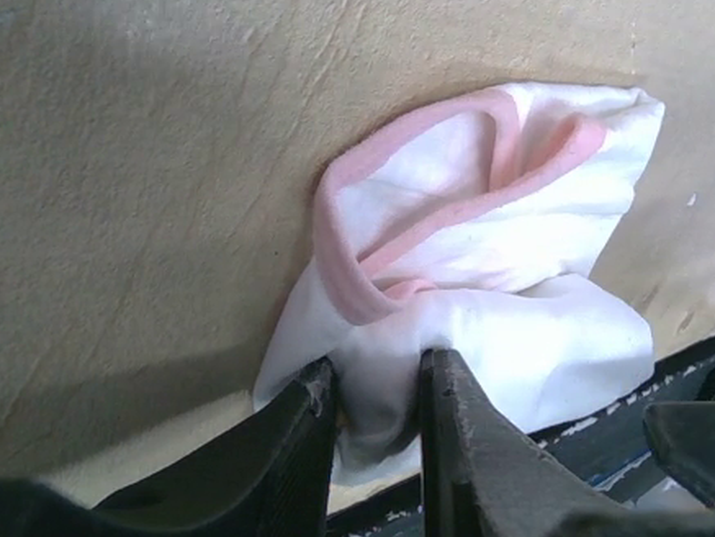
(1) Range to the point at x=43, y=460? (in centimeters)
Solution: About 12.6 cm.
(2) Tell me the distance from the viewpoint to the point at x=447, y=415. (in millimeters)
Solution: The point at x=447, y=415 sits about 107 mm away.
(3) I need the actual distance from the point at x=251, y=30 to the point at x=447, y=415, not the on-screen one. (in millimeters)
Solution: Somewhere around 64 mm.
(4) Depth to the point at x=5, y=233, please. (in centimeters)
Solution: Around 9.8 cm.
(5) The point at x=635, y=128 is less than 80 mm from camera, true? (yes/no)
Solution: no
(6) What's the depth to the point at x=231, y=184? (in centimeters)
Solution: Estimated at 11.6 cm.
